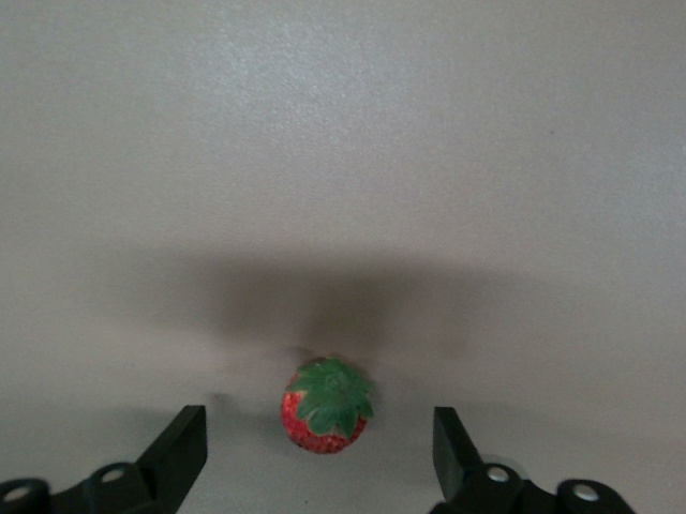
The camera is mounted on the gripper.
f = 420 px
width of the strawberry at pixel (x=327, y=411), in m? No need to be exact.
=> Approx. 0.03 meters
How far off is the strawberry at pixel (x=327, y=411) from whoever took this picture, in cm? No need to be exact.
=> Approx. 14 centimeters
